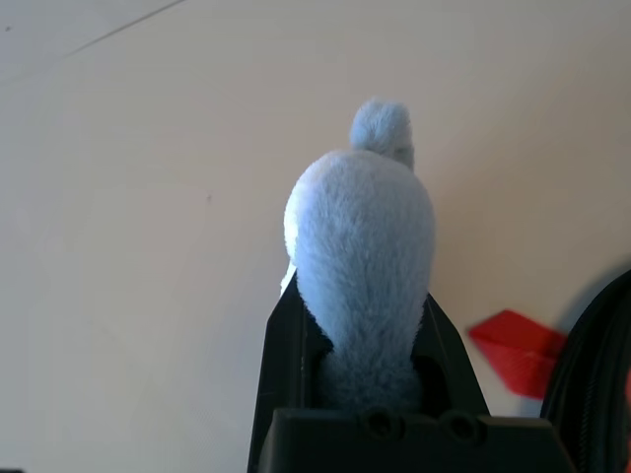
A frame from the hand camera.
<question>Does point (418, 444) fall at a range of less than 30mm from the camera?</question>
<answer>No</answer>
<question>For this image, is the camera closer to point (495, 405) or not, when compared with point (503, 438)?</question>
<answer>No</answer>
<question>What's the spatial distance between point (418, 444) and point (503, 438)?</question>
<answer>14mm</answer>
